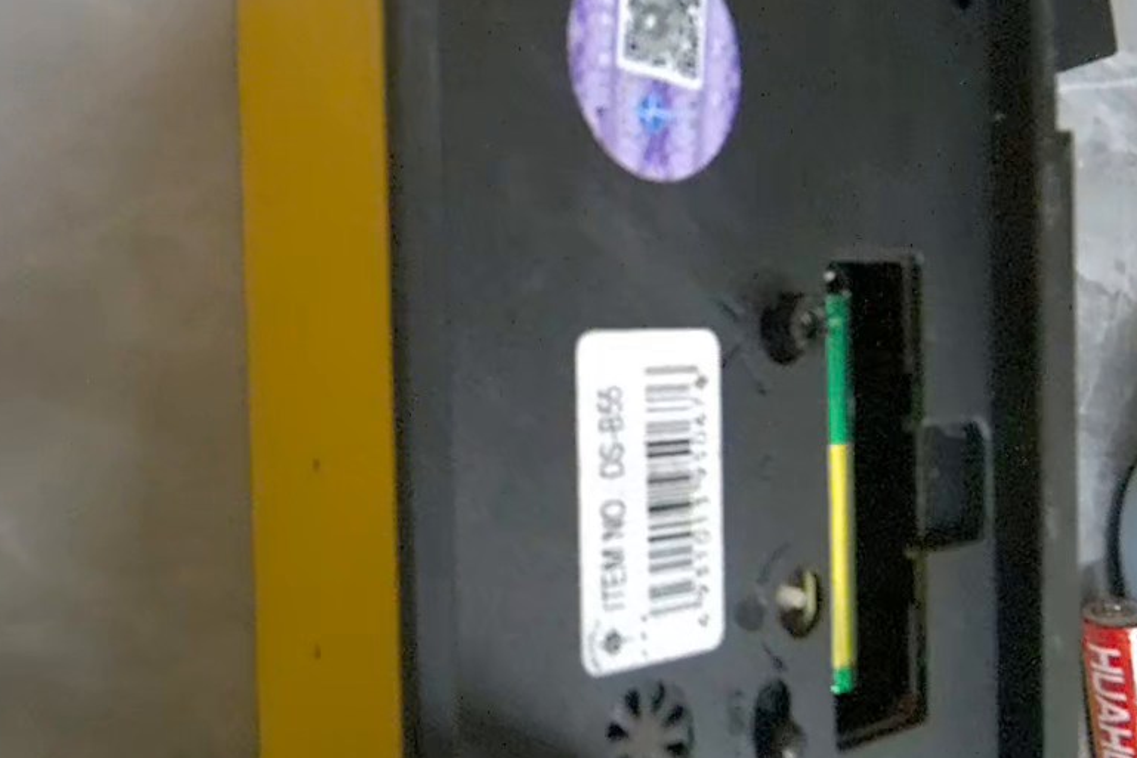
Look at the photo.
Prompt: Next: overall length of the white label at column 645, row 376. Measure in m. A rough figure will do. Number only.
Response: 0.03

Prompt: Compute the depth of the red battery at column 1128, row 714 in camera coordinates. Measure in m. A rough figure will do. Number only.
Response: 0.20

Prompt: distance the red battery at column 1128, row 714 and the white label at column 645, row 376
Measure in m. A rough figure will do. Number only.
Response: 0.17

Prompt: Work out how far the white label at column 645, row 376 is from the camera's viewpoint. Measure in m. A rough figure will do. Number only.
Response: 0.10

